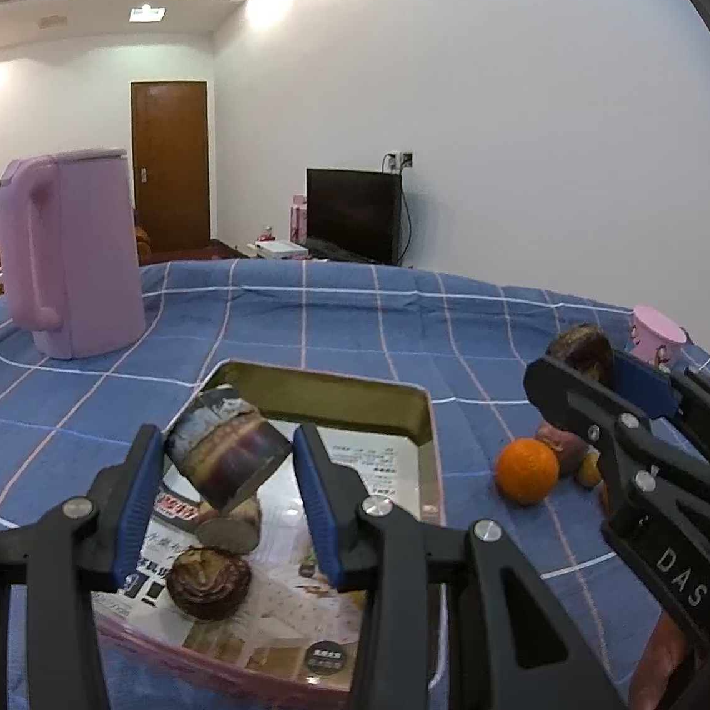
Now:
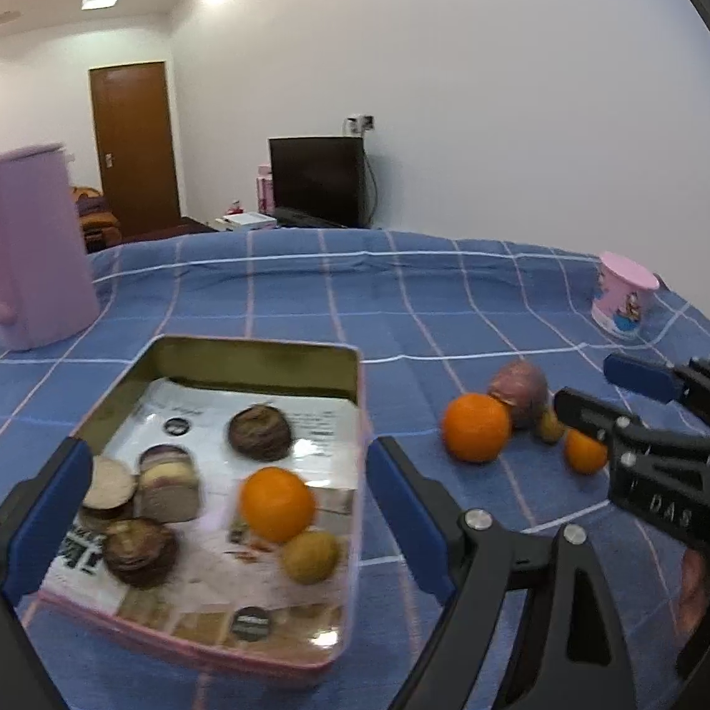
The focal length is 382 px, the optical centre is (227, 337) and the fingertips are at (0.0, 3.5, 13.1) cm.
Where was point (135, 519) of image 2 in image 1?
[208, 549]
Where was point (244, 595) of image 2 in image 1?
[317, 629]
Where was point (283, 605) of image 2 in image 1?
[355, 639]
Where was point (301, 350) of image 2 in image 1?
[366, 386]
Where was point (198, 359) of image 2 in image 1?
[259, 387]
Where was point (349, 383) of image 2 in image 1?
[412, 422]
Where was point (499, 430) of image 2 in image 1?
[548, 474]
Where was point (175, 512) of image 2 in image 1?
[241, 544]
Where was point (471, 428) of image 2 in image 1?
[523, 471]
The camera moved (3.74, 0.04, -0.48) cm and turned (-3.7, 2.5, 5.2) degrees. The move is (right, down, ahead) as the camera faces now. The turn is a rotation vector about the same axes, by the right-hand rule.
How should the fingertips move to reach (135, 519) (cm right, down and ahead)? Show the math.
Same point in image 1: (208, 549)
Lens distortion: too large to triangulate
Estimated depth: about 16.6 cm
Right of the camera: about -4.4 cm
Down from the camera: about 8.8 cm
Offset = (right, down, depth) - fingertips = (-4.4, 8.8, 16.6) - (0.0, 3.5, 13.1) = (-4.4, 5.3, 3.5) cm
Is that point where the fingertips would close? no
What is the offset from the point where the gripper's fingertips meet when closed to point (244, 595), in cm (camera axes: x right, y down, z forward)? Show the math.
Same point in image 1: (317, 629)
Lens distortion: too large to triangulate
Estimated depth: about 14.5 cm
Right of the camera: about 0.8 cm
Down from the camera: about 11.7 cm
Offset = (right, down, depth) - fingertips = (0.8, 11.7, 14.5) - (0.0, 3.5, 13.1) = (0.8, 8.2, 1.4) cm
Is that point where the fingertips would close? no
